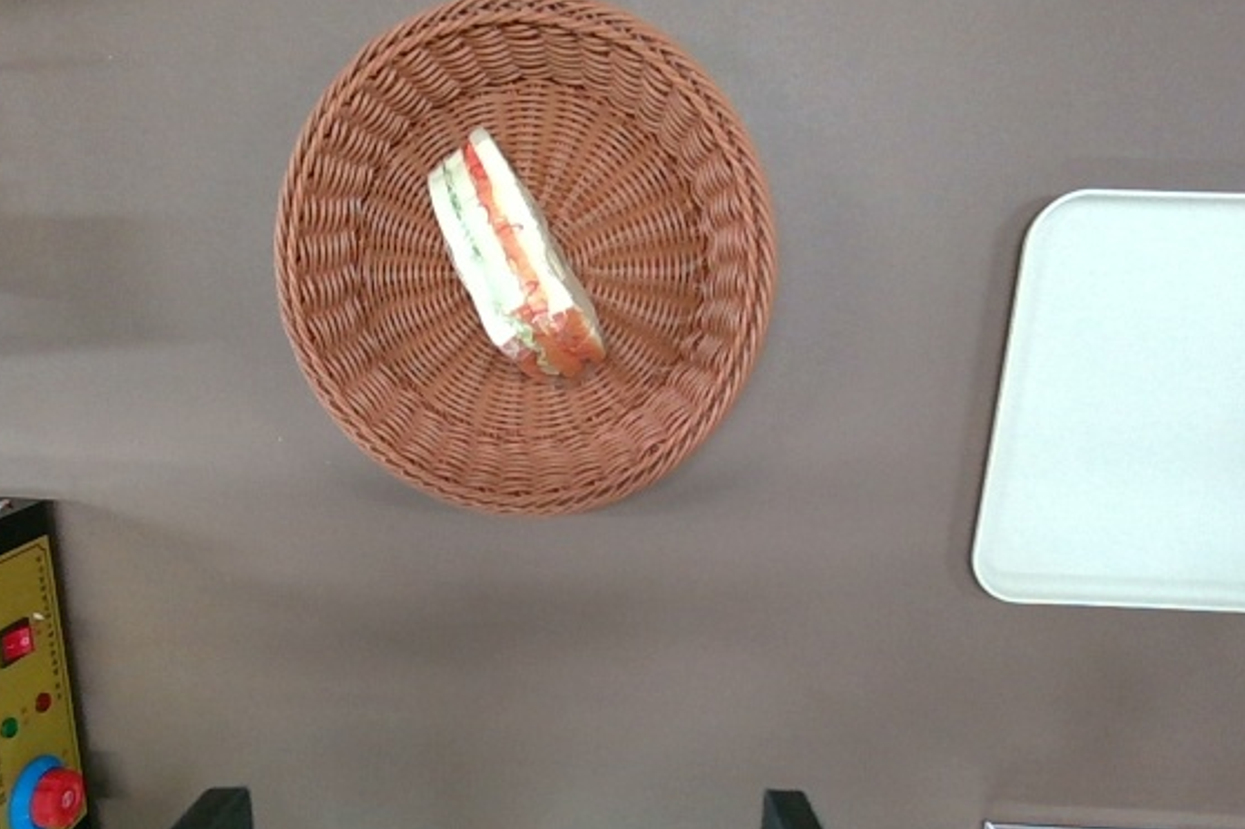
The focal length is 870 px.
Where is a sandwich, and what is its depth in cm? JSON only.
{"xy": [531, 301], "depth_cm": 43.9}
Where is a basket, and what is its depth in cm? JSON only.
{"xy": [633, 157], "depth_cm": 52.1}
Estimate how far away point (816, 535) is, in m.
0.59
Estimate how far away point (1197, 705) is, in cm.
61.3
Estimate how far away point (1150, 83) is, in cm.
50.3
